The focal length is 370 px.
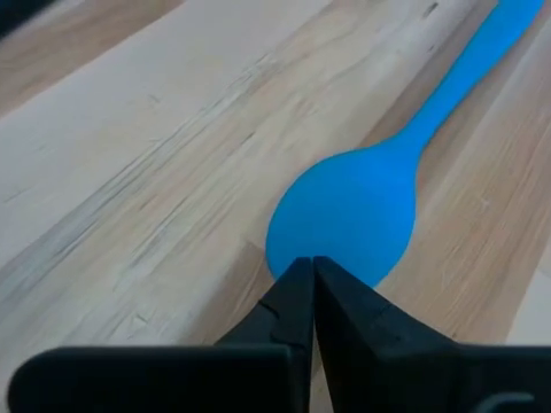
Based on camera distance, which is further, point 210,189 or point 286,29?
point 286,29

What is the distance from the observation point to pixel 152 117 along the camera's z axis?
13.1cm

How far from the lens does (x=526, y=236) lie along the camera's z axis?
0.134 meters

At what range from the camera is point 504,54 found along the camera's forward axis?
173mm

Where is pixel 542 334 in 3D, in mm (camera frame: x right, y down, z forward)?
(88, 42, 119)

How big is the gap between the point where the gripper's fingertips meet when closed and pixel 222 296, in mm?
28

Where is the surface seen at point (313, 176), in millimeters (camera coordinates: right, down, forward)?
(13, -11, 130)

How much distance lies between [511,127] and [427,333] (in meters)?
0.130

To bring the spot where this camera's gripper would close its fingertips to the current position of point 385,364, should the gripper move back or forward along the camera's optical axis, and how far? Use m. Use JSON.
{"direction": "back", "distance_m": 0.056}

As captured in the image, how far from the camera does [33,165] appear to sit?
11.7 cm

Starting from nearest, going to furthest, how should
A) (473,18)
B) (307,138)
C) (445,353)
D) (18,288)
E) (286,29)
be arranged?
(445,353), (18,288), (307,138), (286,29), (473,18)

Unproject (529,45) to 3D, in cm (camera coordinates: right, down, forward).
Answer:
(12.4, -7.9, 17.9)

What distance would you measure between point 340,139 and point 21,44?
0.122m

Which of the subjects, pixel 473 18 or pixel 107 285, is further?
pixel 473 18

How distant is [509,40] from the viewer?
0.581ft

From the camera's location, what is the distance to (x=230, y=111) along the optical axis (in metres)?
0.137

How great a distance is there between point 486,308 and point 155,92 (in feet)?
0.447

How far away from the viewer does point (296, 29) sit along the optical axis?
0.159 m

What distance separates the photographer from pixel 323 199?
0.128 metres

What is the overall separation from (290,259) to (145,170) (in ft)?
0.183

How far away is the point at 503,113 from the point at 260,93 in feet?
0.345

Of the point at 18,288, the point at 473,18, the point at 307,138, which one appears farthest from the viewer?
the point at 473,18

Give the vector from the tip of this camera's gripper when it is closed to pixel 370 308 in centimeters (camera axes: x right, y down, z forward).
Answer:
(0.7, 0.0, -3.7)

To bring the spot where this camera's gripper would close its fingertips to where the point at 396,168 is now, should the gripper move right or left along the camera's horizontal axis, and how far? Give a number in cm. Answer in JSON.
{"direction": "right", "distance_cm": 3.3}

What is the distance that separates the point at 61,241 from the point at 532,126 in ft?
0.607

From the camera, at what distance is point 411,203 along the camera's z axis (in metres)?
0.131

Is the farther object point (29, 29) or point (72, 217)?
point (29, 29)
